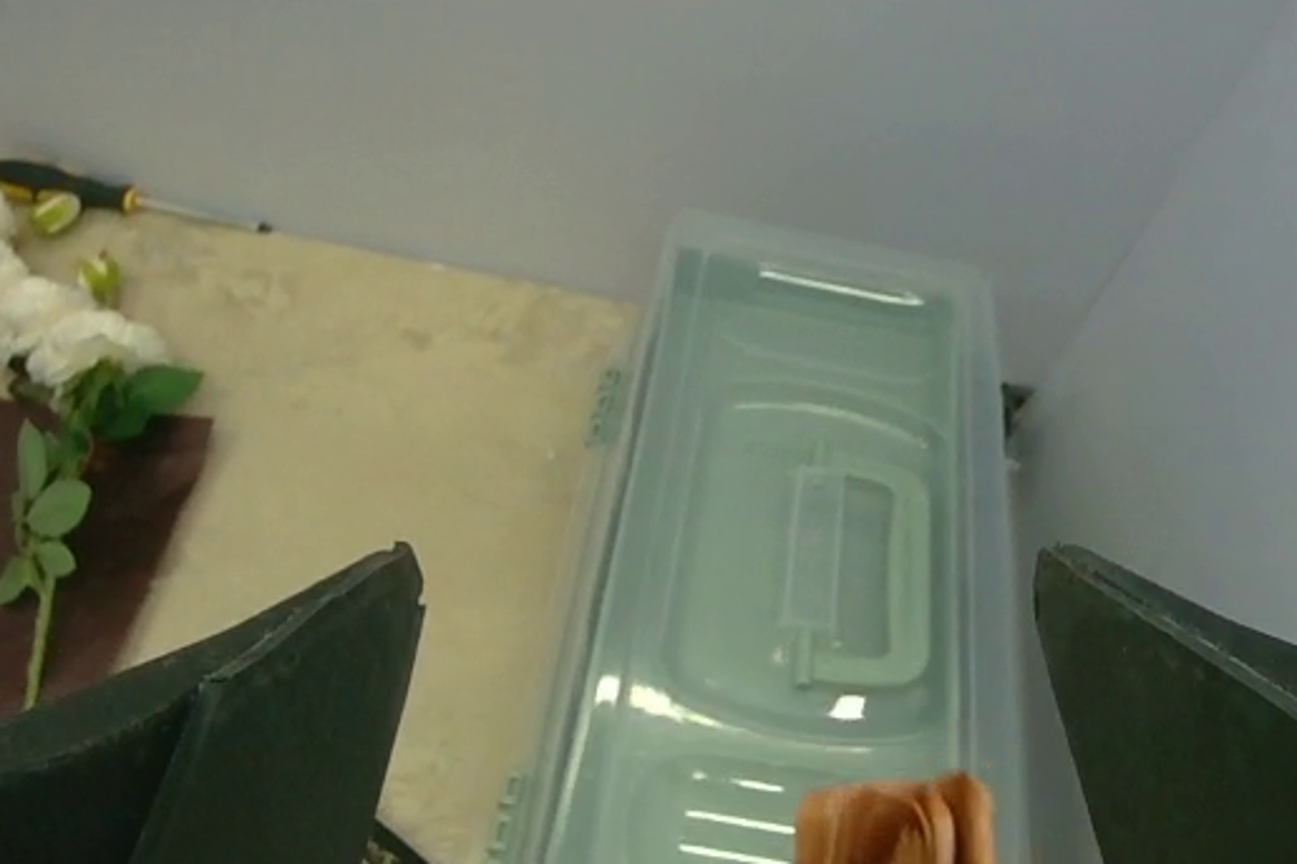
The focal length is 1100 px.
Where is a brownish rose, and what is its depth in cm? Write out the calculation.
Location: (892, 832)
Opposite edges: (797, 831), (991, 831)
Apparent span = 991 − 797 = 194 px
Physical span ≈ 4.1 cm
Depth = focal length × physical span ÷ apparent span = 1100 × 4.1 ÷ 194 = 23.2 cm
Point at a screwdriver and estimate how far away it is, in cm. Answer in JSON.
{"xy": [74, 195], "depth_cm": 80.2}
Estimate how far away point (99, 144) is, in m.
0.793
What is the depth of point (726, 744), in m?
0.443
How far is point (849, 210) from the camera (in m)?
0.753
